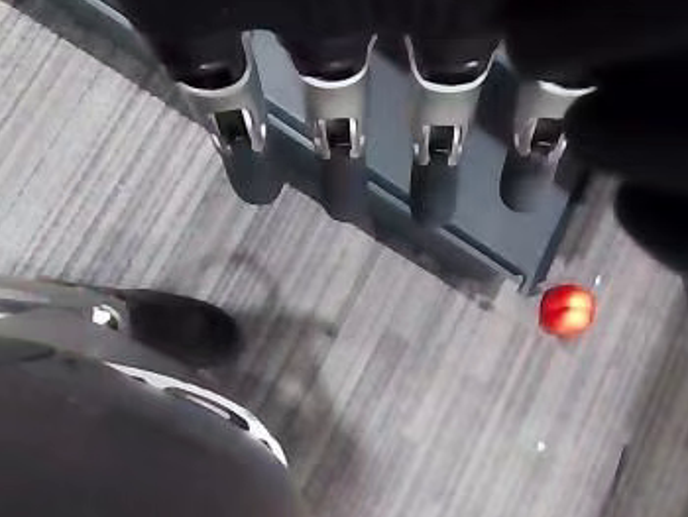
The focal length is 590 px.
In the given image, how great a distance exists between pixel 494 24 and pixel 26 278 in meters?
0.563

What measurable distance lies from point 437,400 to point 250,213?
0.898 ft

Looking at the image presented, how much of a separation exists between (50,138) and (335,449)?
386 millimetres

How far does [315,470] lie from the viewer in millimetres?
590

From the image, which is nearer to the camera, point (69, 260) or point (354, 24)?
point (354, 24)

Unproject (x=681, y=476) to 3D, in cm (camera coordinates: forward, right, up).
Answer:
(69.2, 42.9, -27.4)

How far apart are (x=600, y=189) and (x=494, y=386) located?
10.98 inches

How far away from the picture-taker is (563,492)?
649 mm

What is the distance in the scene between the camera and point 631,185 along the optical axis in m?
0.072

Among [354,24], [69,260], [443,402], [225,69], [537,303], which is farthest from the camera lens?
[537,303]

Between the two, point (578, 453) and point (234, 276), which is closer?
point (234, 276)

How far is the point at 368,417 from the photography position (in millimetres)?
612

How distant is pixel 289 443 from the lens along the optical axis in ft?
1.935

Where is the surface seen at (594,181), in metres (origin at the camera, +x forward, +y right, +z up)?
(0.726, 0.306, 0.093)

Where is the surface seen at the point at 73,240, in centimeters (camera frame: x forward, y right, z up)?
(57.9, -24.0, 1.2)

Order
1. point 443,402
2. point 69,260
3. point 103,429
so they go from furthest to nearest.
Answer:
point 443,402
point 69,260
point 103,429

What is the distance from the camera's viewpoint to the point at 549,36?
2.50 inches

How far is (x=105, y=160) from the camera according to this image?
59.8 centimetres

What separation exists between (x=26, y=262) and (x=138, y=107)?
0.174 meters

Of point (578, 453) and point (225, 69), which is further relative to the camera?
point (578, 453)

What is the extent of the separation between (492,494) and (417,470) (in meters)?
0.095

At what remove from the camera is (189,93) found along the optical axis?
0.433 feet

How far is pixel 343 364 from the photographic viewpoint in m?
0.617
